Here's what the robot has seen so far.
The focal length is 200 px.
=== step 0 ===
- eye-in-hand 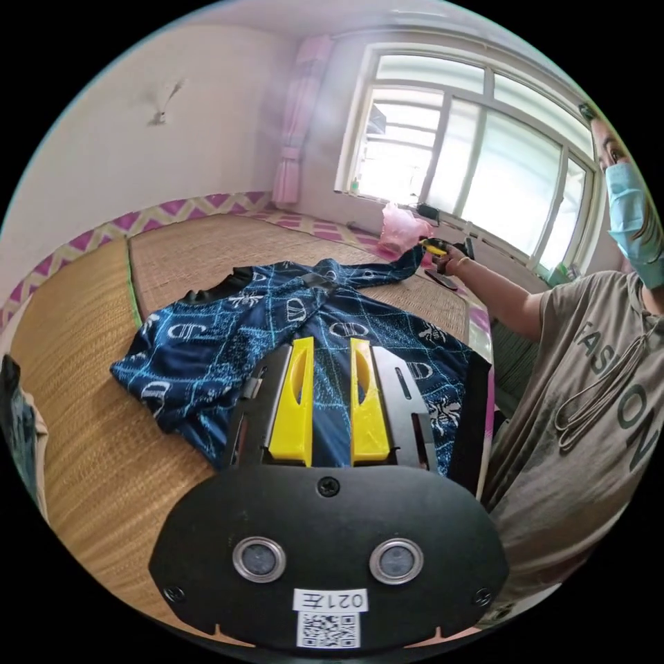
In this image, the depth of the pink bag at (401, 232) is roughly 151.9 cm.
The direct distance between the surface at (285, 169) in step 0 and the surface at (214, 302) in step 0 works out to 255.9 cm.
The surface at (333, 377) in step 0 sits 49.1 cm from the camera.
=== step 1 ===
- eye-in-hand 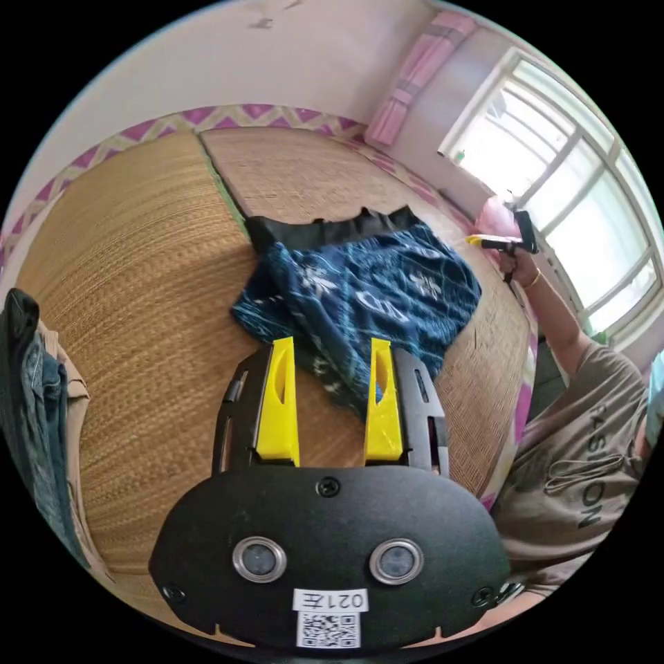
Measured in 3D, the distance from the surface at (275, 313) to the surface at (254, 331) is 7.1 cm.
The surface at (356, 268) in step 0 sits 103.4 cm from the camera.
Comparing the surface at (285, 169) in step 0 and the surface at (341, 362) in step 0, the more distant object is the surface at (285, 169) in step 0.
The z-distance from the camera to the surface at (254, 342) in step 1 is 46.6 cm.
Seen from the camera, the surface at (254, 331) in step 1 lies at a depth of 46.3 cm.
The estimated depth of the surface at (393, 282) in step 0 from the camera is 104.7 cm.
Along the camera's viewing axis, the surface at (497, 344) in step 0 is 166.7 cm out.
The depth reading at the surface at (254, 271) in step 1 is 53.4 cm.
